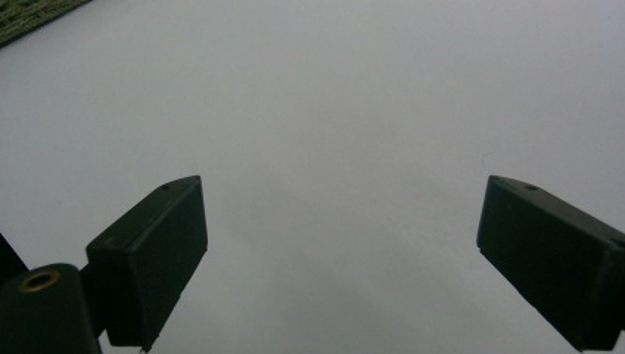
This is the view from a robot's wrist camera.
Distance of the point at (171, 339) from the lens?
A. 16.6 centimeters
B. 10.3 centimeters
A.
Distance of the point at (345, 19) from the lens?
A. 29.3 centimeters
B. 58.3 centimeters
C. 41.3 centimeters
A.
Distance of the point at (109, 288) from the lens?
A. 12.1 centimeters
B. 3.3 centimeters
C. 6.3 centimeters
C.
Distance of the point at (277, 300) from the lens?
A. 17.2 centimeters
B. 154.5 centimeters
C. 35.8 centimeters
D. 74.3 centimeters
A.
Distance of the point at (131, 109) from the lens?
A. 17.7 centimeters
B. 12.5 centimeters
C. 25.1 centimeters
C.
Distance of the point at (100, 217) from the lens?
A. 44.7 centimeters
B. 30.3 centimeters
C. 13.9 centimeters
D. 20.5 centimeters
D.
